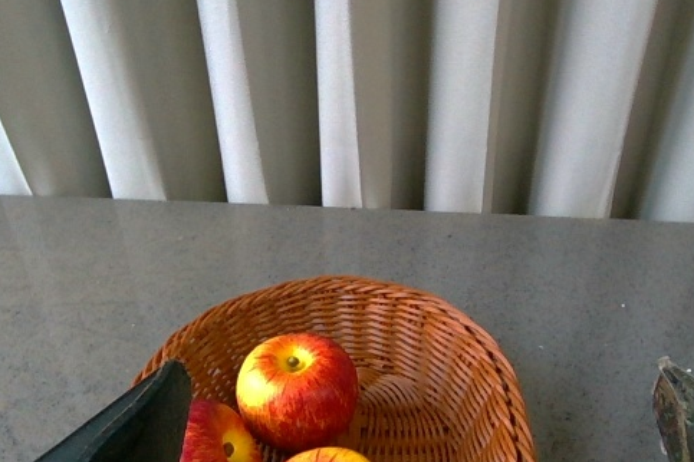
Sideways distance, fingertips to the wicker basket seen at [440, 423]?
0.043 m to the right

How far is the wicker basket in front of your fingers, counting only the gripper's forward direction?
0.201 m

